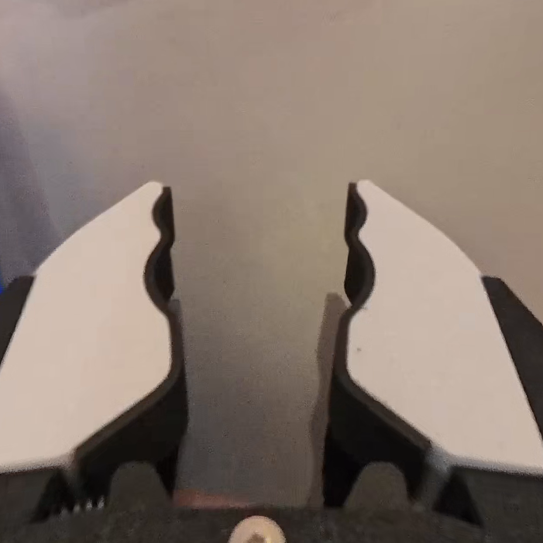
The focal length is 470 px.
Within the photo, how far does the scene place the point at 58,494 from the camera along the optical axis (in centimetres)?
6.4

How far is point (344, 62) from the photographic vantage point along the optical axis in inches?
8.47

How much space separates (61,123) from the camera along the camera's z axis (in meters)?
0.208

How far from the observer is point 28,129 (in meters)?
0.207

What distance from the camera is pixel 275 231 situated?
0.187 meters

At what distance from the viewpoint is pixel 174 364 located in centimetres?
7.5

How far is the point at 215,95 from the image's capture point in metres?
0.211

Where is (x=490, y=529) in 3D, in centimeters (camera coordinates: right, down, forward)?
(2.5, 2.9, 5.8)

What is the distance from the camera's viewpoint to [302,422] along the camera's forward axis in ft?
0.535

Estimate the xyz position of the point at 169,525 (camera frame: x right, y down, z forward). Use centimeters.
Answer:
(-1.1, 2.7, 5.4)

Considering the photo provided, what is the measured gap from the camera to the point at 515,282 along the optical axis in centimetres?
17.7

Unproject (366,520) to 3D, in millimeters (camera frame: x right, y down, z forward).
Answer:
(10, 26, 55)
